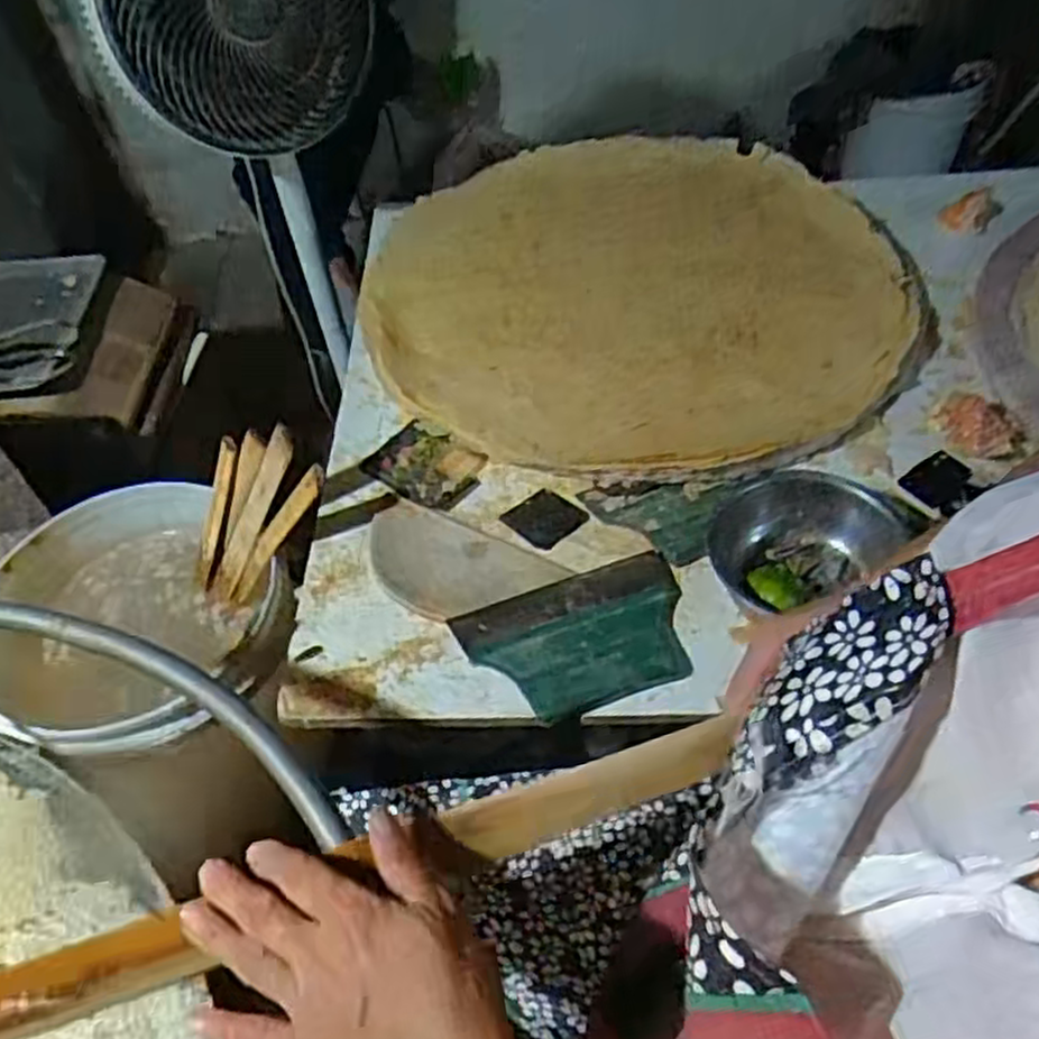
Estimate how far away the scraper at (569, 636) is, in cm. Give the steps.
Opposite edges: (469, 659), (679, 585)
True span: about 18.9 cm
Span in pixels = sqrt((679 - 469)^2 + (659 - 585)^2) = 223 px
Focal length: about 860 px
Distance from the camera = focal length * true span / span in pixels = 860 * 18.9 / 223 = 72.9 cm
